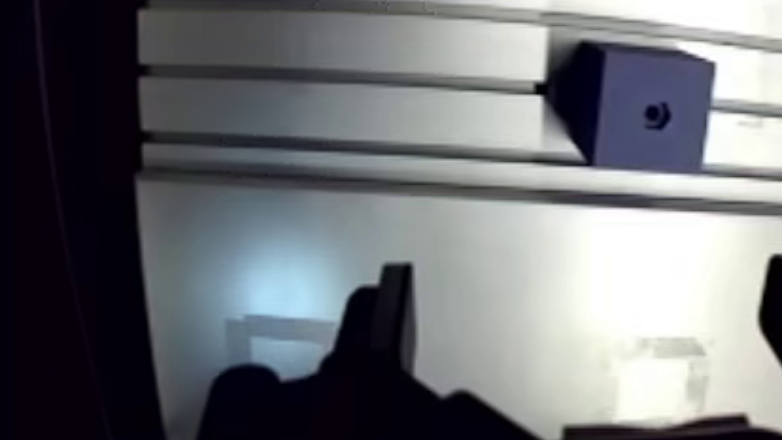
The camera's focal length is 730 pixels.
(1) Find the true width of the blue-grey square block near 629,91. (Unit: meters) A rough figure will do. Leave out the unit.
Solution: 0.07
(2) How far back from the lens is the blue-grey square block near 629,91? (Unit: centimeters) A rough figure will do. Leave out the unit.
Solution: 44
